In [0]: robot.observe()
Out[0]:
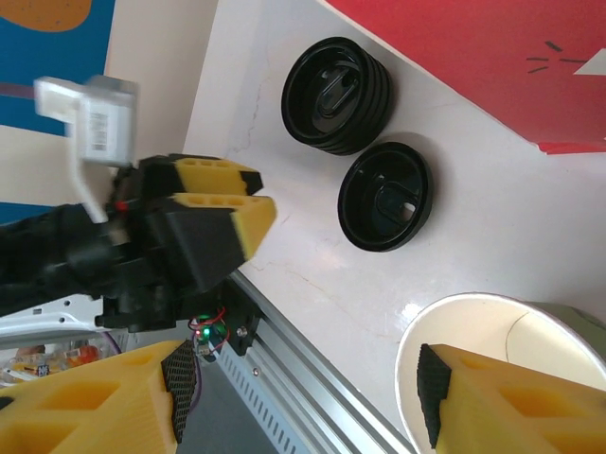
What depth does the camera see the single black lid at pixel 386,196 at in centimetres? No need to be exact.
31 cm
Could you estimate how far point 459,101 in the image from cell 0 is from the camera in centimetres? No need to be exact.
28 cm
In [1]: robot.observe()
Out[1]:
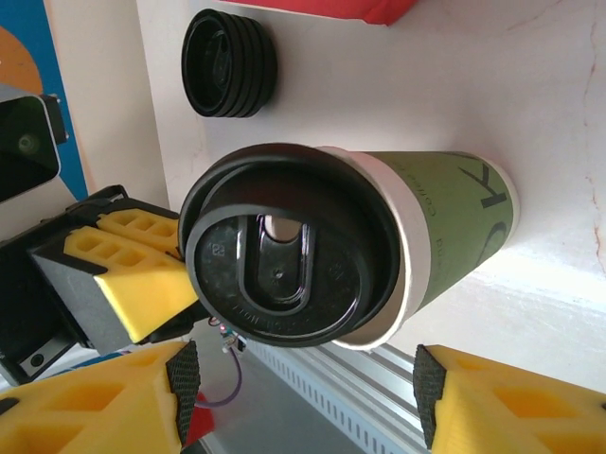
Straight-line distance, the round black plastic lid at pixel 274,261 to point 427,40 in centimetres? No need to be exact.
17 cm
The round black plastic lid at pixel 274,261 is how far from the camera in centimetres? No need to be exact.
12 cm
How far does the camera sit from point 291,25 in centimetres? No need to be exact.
31 cm
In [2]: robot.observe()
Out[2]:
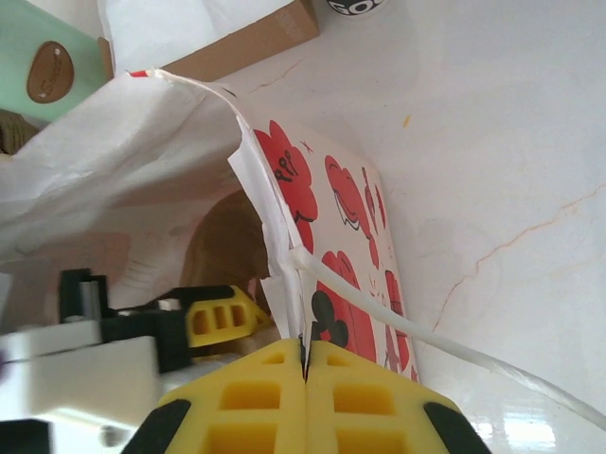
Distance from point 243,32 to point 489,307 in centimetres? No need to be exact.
31 cm
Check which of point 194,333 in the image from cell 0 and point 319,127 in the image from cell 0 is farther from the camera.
point 194,333 in the image from cell 0
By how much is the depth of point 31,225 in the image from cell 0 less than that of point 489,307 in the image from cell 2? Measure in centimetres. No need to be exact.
7 cm
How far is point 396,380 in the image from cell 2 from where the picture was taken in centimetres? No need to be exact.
7 cm
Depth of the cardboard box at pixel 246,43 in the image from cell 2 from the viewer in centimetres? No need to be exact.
34 cm
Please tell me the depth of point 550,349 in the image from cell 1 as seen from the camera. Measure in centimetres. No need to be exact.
20 cm
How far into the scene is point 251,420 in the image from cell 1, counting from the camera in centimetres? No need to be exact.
62 cm
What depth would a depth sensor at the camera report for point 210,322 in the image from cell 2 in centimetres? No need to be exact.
17 cm
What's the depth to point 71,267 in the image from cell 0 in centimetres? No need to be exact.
22 cm
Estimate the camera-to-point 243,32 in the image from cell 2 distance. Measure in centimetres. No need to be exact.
32 cm
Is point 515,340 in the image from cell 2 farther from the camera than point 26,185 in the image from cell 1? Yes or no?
yes
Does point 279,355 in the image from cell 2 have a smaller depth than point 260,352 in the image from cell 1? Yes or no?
yes
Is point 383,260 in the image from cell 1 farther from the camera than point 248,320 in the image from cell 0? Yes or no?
no
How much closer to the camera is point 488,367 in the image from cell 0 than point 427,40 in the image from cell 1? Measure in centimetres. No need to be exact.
14 cm
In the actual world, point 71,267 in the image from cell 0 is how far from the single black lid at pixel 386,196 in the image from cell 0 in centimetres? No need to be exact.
23 cm
